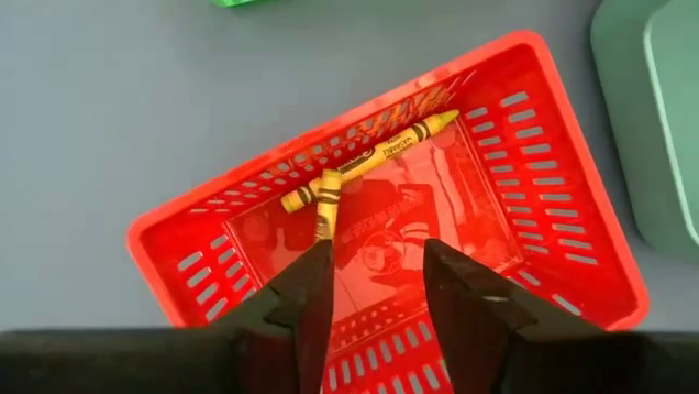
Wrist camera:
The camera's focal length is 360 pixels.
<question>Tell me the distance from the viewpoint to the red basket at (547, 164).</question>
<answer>I'd estimate 5 in.</answer>
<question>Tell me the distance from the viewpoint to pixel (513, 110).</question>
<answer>I'd estimate 6 in.</answer>
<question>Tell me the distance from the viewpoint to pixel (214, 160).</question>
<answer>I'd estimate 7 in.</answer>
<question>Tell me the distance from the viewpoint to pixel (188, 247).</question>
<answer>I'd estimate 5 in.</answer>
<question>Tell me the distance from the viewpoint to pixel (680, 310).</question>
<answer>I'd estimate 7 in.</answer>
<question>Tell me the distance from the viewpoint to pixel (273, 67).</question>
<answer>I'd estimate 7 in.</answer>
